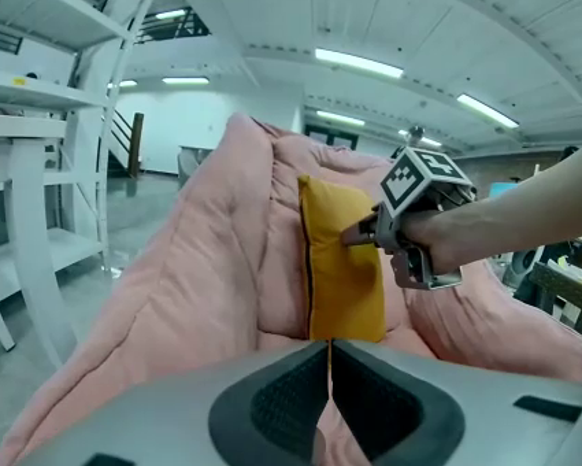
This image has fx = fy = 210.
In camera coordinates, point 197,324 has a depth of 0.2 m.
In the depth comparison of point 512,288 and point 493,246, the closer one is point 493,246.
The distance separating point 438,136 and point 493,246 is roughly 6.0 m.
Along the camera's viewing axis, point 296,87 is 4.2 m out.
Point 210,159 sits 0.4 m from the camera.
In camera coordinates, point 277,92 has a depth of 4.2 m.
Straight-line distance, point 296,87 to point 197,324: 5.2 m.
